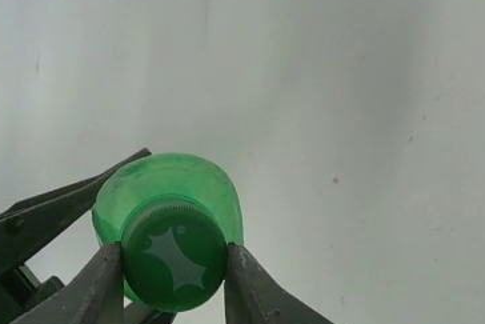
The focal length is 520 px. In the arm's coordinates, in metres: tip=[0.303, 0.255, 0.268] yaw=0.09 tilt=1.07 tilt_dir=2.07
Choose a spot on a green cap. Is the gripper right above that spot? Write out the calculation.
Green cap: pixel (175, 244)
Going straight down, the gripper lands at: (174, 257)
Error right in the picture ≈ 0.001 m
Error up in the picture ≈ 0.004 m
Picture right, in the arm's axes = (cos(yaw), sin(yaw)) = (cos(0.09), sin(0.09)) = (0.996, 0.090)
Picture up, in the arm's axes = (-sin(yaw), cos(yaw)) = (-0.090, 0.996)
Move = error right × picture right + error up × picture up = 0.001 × (0.996, 0.090) + 0.004 × (-0.090, 0.996) = (0.001, 0.004) m
Goal = tip + move = (0.303, 0.255) + (0.001, 0.004) = (0.304, 0.259) m
Distance to move = √(0.001² + 0.004²) = 0.004 m
Lined up (within 0.02 m)? 0.004 < 0.02, so yes
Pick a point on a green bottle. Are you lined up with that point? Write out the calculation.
Green bottle: pixel (168, 207)
Going straight down, the gripper lands at: (174, 257)
Error right in the picture ≈ -0.002 m
Error up in the picture ≈ 0.014 m
Picture right, in the arm's axes = (cos(yaw), sin(yaw)) = (cos(0.09), sin(0.09)) = (0.996, 0.090)
Picture up, in the arm's axes = (-sin(yaw), cos(yaw)) = (-0.090, 0.996)
Move = error right × picture right + error up × picture up = -0.002 × (0.996, 0.090) + 0.014 × (-0.090, 0.996) = (-0.003, 0.014) m
Goal = tip + move = (0.303, 0.255) + (-0.003, 0.014) = (0.300, 0.269) m
Distance to move = √((-0.003)² + 0.014²) = 0.014 m
Lined up (within 0.02 m)? 0.014 < 0.02, so yes
